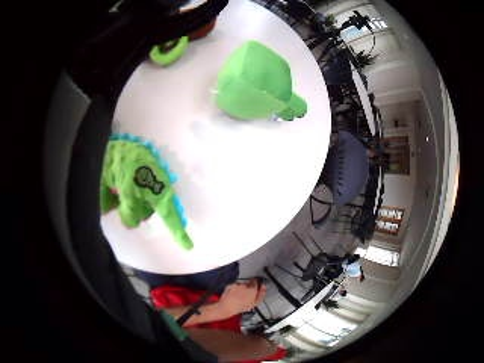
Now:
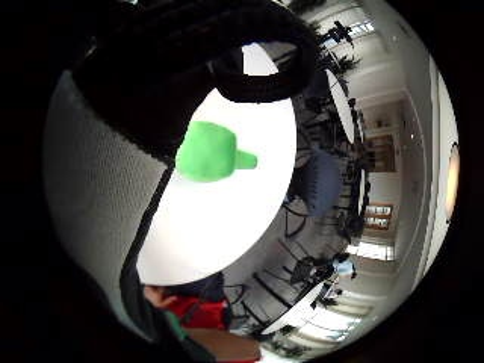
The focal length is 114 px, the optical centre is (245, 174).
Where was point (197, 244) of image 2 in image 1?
[228, 211]
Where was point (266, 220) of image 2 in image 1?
[306, 190]
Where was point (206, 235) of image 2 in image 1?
[241, 199]
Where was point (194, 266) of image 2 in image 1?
[218, 244]
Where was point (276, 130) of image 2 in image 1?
[313, 95]
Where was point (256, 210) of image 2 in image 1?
[297, 176]
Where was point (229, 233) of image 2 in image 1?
[267, 200]
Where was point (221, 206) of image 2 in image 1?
[262, 162]
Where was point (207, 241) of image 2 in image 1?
[241, 208]
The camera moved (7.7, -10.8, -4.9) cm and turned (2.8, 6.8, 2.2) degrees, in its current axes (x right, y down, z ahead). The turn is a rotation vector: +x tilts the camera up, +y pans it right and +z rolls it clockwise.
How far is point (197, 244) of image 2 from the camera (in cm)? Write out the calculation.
Match in image 1: (228, 211)
Lens distortion: too large to triangulate
Depth by eye ≈ 28.5 cm
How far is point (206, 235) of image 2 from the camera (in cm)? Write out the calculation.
Match in image 1: (241, 199)
Lens distortion: too large to triangulate
Depth by eye ≈ 29.8 cm
